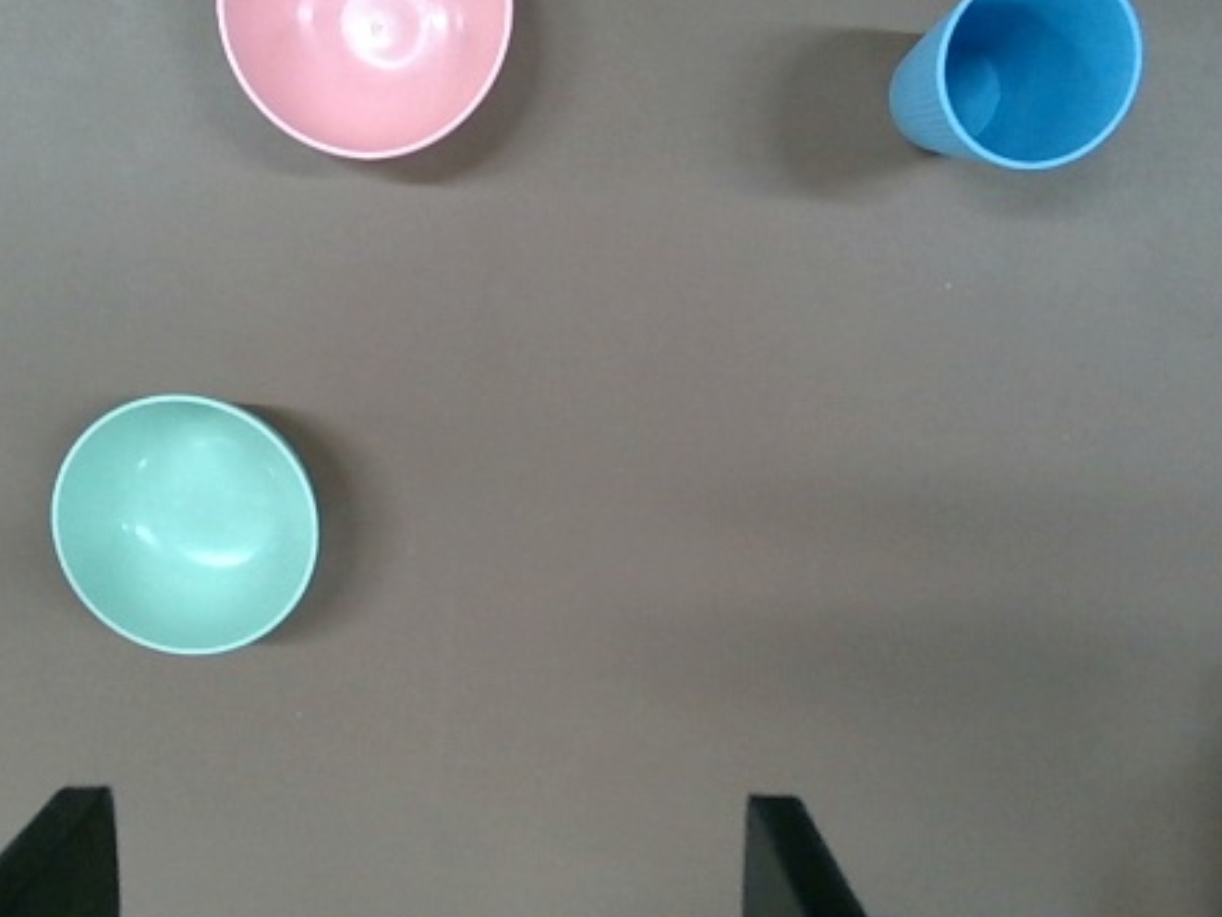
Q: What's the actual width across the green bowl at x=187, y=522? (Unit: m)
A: 0.132
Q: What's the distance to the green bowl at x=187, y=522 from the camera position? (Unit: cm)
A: 58.7
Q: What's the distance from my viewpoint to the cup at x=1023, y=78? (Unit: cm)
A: 50.9
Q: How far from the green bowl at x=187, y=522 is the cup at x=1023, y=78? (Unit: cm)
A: 48.2
